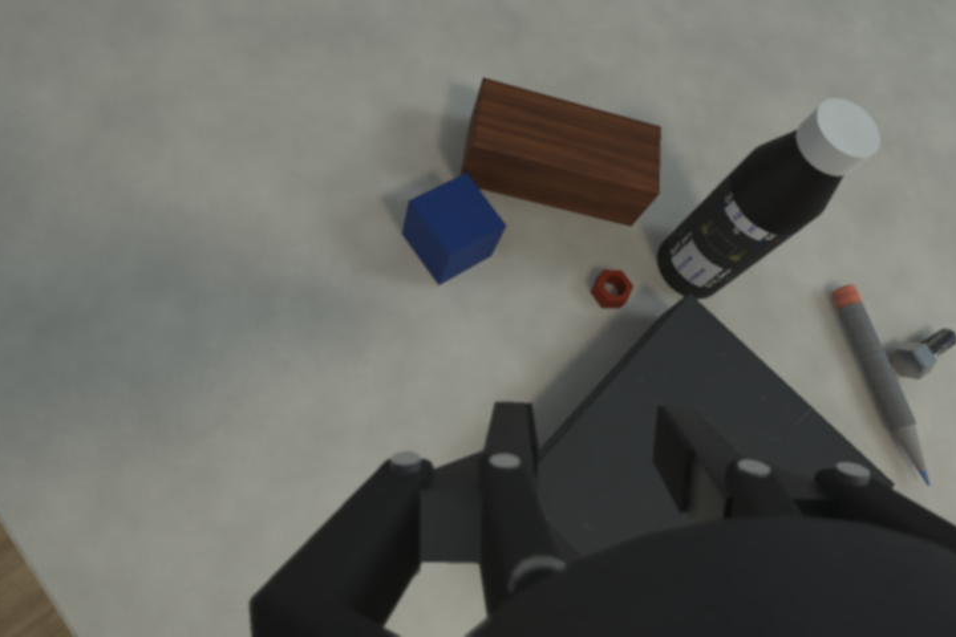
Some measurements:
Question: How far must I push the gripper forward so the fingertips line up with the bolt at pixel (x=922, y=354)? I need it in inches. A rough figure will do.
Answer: 9 inches

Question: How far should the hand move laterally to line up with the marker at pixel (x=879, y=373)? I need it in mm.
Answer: right: 203 millimetres

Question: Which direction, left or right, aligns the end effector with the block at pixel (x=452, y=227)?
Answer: left

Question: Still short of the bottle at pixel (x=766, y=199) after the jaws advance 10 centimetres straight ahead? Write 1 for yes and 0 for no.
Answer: 1

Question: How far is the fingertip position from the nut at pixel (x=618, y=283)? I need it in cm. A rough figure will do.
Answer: 24 centimetres

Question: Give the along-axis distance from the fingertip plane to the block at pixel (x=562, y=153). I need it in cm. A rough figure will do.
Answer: 23 centimetres

